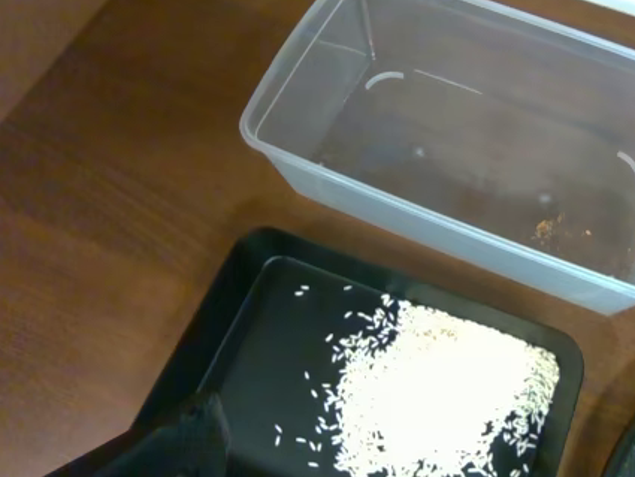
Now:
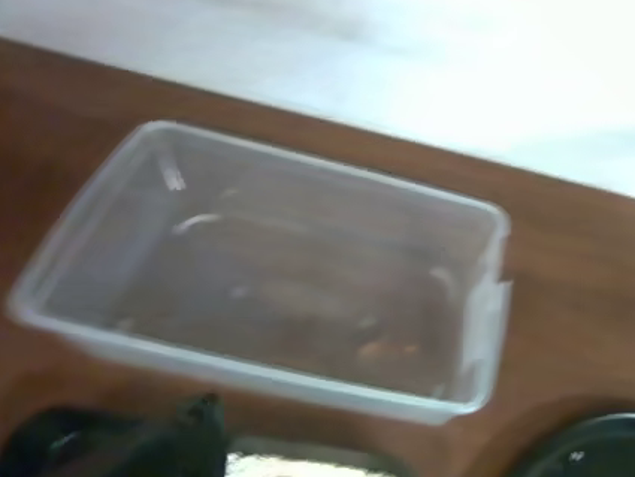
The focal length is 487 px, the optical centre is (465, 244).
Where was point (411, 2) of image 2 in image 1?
out of view
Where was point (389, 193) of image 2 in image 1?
[590, 54]
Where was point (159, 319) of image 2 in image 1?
[349, 167]
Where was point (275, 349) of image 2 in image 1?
[451, 210]
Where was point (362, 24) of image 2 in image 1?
out of view
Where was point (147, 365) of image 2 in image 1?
[338, 206]
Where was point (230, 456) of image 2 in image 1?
[403, 303]
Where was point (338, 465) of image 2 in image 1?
[501, 332]
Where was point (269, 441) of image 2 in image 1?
[441, 293]
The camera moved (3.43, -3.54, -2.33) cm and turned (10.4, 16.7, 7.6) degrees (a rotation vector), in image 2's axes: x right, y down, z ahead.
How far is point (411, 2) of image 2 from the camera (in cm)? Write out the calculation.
In image 1: out of view, so can't triangulate
Estimated depth ≈ 45.5 cm
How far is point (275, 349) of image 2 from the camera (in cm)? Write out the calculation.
In image 1: (451, 210)
Lens distortion: small
Without the rotation = (451, 210) rotated by (-10.4, -16.7, -7.6) degrees = (304, 312)
Disparity in y = 312 − 349 = -37 px
Pixels from centre = 312 − 244 = 68 px
Depth = (focal length × move down − pixels from centre × move ahead) / disparity = (487 × (-3.54) − 68 × (-2.33)) / (-37) = (-1723.98 − (-158.44)) / (-37) = -1565.54 / (-37) = 42.3 cm
